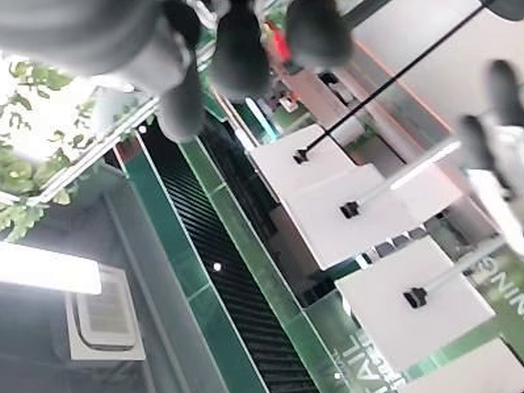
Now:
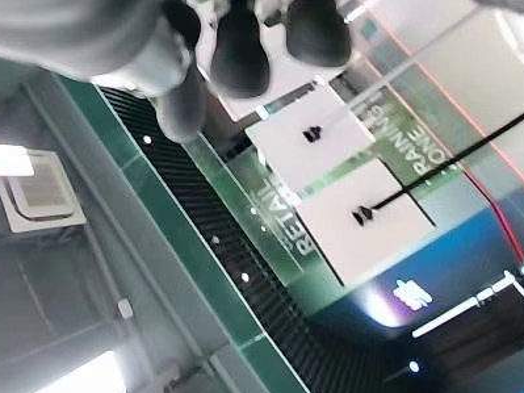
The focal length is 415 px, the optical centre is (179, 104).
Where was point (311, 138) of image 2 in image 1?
[415, 303]
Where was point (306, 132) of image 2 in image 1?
[408, 293]
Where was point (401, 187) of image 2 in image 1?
out of view
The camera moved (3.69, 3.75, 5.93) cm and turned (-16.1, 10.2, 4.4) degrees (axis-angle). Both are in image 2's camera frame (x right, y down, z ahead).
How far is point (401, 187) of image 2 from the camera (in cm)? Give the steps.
Match in image 1: out of view, so can't triangulate
Estimated depth: about 111.7 cm
